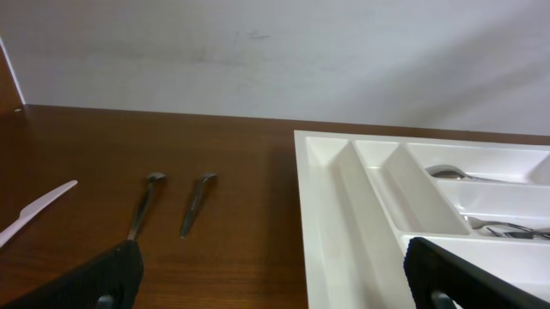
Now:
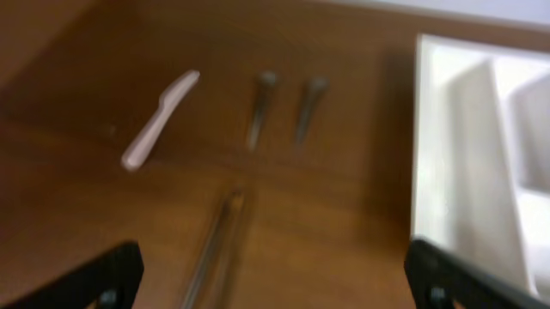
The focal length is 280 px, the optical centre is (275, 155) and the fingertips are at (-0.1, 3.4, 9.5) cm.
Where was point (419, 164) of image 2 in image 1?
[305, 231]
